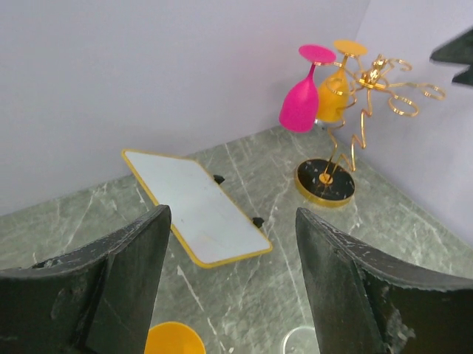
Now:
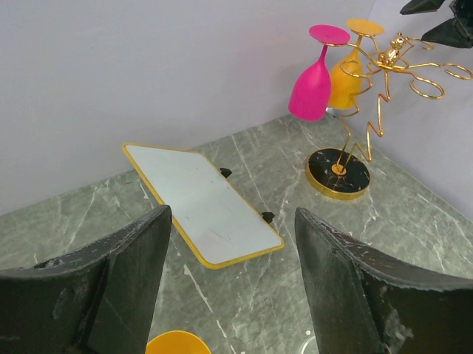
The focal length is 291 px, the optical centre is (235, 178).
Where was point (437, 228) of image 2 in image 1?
[416, 235]
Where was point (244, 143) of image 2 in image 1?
[236, 152]
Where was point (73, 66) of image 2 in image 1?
[78, 77]
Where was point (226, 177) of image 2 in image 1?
[219, 183]
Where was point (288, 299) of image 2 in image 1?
[275, 299]
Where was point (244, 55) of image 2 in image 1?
[238, 69]
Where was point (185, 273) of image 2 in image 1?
[179, 273]
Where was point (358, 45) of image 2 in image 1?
[343, 64]
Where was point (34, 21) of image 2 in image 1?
[45, 35]
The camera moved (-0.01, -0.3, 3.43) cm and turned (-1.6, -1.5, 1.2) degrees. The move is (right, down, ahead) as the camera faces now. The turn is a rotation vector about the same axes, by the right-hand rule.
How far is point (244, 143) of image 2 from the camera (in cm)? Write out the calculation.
In image 1: (236, 152)
Lens distortion: small
With the camera's turn undone = (236, 152) rotated by (1.6, 1.5, -1.2) degrees = (243, 144)
Disparity in x = 243 - 244 = -1 px, too small to triangulate
Estimated depth ≈ 76.3 cm
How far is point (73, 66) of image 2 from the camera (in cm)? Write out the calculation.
In image 1: (78, 77)
Lens distortion: small
With the camera's turn undone = (78, 77) rotated by (1.6, 1.5, -1.2) degrees = (84, 73)
Disparity in x = 84 - 73 = 11 px
Pixels from centre = 84 - 235 = -151 px
Depth = (focal length · move right - pixels from centre · move ahead) / disparity = (291 · (-0.01) - (-151) · 3.43) / 11 = (-2.91 - (-517.93)) / 11 = 515.02 / 11 = 46.8 cm
